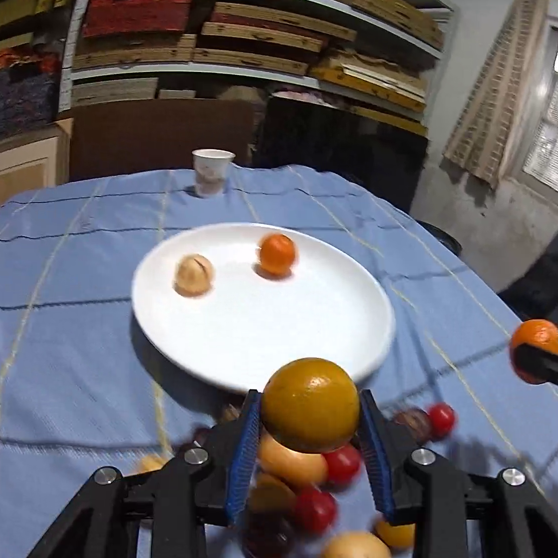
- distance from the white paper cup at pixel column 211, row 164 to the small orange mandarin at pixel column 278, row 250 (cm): 27.9
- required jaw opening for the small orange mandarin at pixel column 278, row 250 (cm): 4.3
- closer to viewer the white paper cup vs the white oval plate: white oval plate
